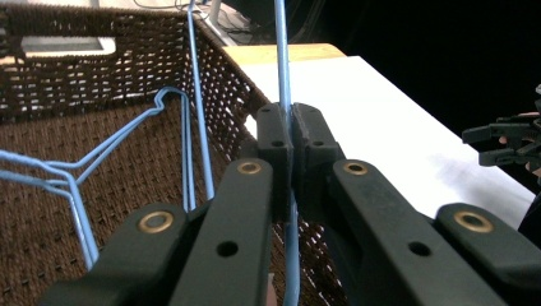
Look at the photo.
In terms of distance from the camera, by what margin does the point at (x=491, y=77) exceed the point at (x=384, y=254)?
=> ~90.8 cm
Taking 40 cm as the threshold, is the point at (x=306, y=68) beyond it from the camera?
=> yes
Estimate the camera's range to the basket floor at (x=128, y=191).
=> ~27.9 cm
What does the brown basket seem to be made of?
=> Woven wicker or similar strands
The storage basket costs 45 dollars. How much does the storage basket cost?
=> 45 dollars
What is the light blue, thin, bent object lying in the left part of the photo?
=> It looks like a light blue clothes hanger.
Find the distance between the point at (x=493, y=188) and the point at (x=491, y=77).
=> ~64.6 cm
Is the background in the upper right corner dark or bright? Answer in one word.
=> Dark
